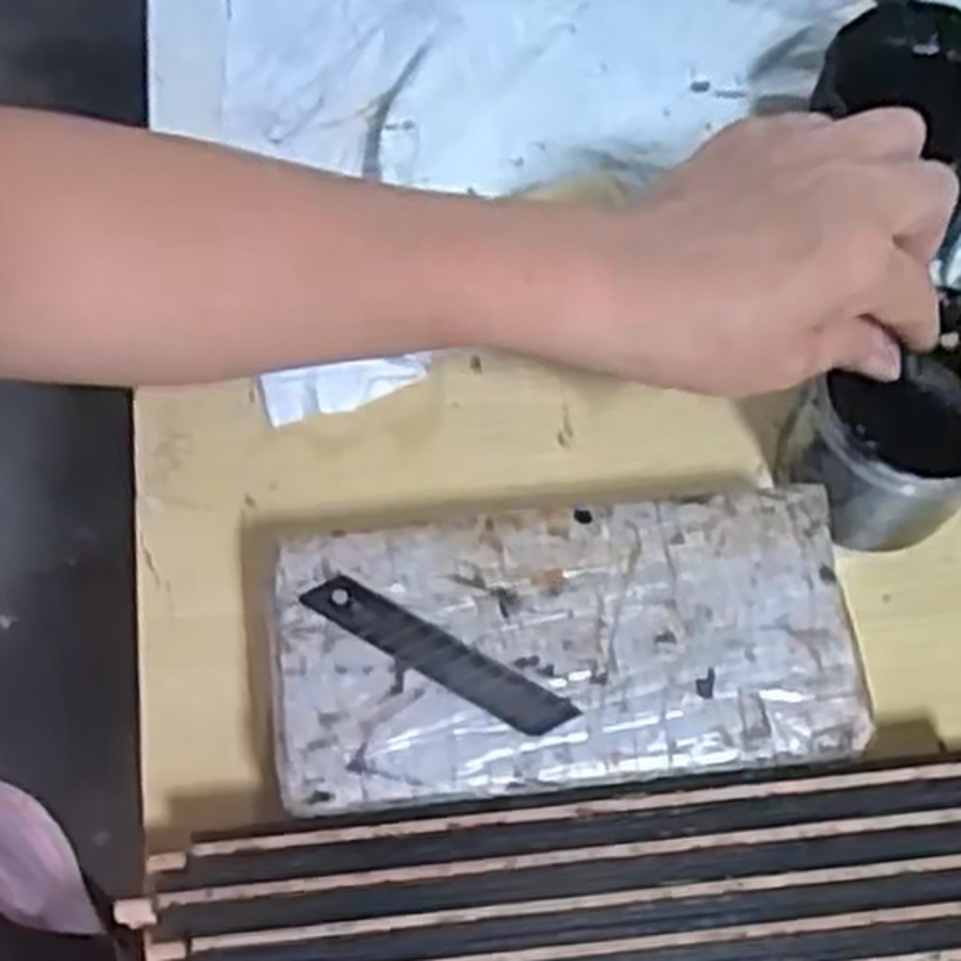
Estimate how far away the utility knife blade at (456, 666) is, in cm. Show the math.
Endpoints: (313, 586), (562, 726)
Physical size ≈ 9.8 cm
Apparent size = √((562 − 313)² + (726 − 586)²) = 286 px
Focal length ≈ 1250 px
Distance from the camera = focal length × physical size / apparent size = 1250 × 9.8 / 286 = 42.8 cm
